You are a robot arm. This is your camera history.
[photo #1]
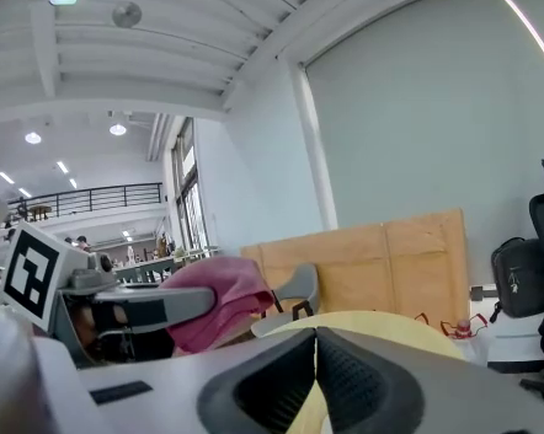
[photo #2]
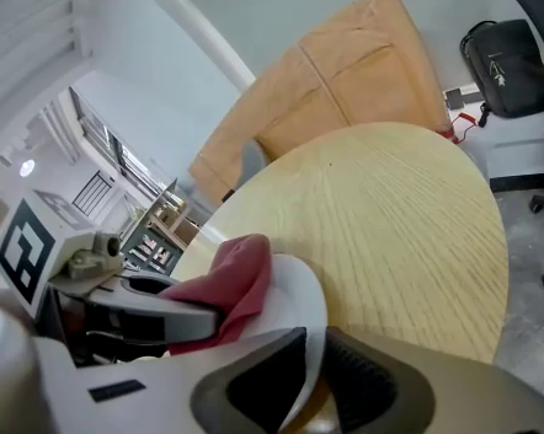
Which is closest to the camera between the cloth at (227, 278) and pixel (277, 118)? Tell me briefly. The cloth at (227, 278) is in front.
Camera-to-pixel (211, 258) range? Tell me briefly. It's about 13.2 inches away.
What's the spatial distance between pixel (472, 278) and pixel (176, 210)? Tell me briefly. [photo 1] About 281.2 inches.
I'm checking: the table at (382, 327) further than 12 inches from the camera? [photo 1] Yep.
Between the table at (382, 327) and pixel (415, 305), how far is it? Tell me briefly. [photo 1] The distance is about 22.1 inches.
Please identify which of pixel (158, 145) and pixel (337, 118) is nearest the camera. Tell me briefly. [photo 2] Pixel (337, 118) is nearer the lens.
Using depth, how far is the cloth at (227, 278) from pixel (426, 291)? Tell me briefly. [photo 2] I'd say 6.0 inches.
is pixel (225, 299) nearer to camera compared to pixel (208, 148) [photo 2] Yep.
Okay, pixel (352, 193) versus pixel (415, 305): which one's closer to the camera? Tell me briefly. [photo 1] Going with pixel (415, 305).
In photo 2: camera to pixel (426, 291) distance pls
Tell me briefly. It's roughly 3.0 inches from the lens.
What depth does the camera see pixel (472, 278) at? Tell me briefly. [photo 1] Pixel (472, 278) sits about 25.9 inches away.
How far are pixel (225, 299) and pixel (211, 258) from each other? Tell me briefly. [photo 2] Estimated: 7.7 inches.
